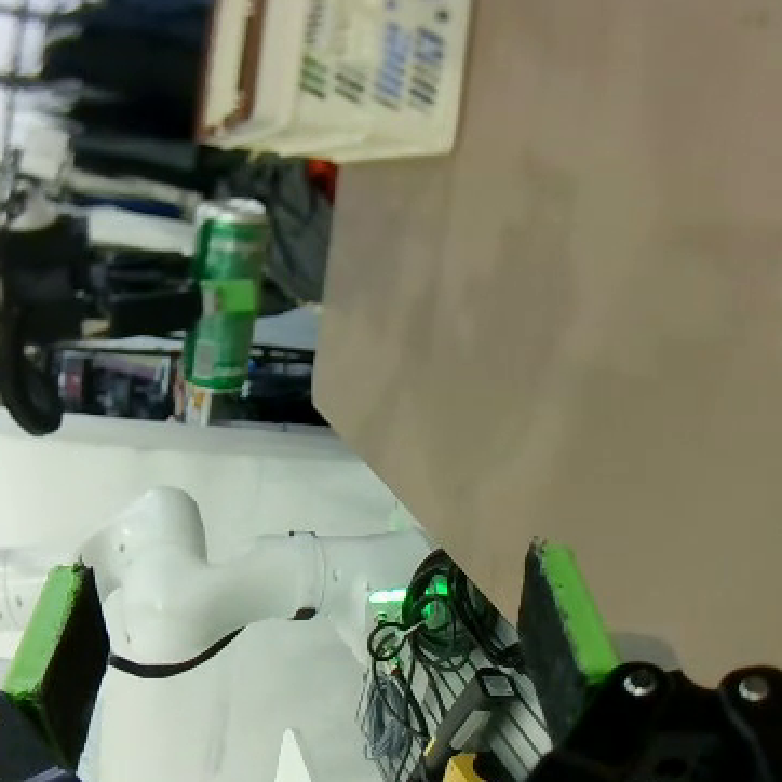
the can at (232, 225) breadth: 41 millimetres
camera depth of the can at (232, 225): 550 millimetres
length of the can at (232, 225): 141 millimetres
